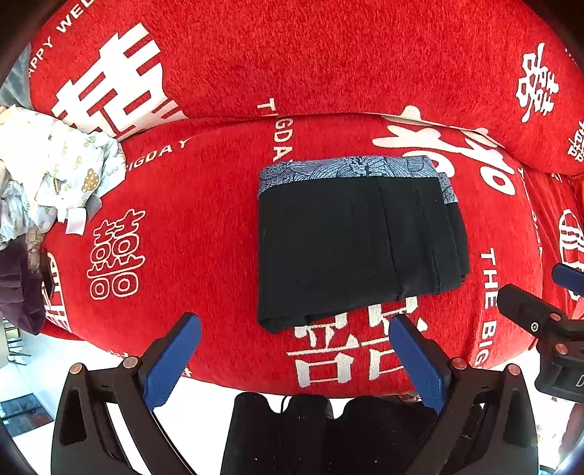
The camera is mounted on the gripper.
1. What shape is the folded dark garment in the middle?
Roughly rectangular
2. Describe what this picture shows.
A folded black garment with a patterned blue-grey band lies on red fabric printed with white characters and lettering, with other cloth at the left and gripper parts along the bottom and right edges.
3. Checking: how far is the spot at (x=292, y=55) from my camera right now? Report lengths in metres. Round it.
0.23 m
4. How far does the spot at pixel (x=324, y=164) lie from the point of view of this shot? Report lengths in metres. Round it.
0.27 m
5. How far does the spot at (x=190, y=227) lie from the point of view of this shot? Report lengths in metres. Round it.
0.36 m
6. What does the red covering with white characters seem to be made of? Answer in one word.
Fabric
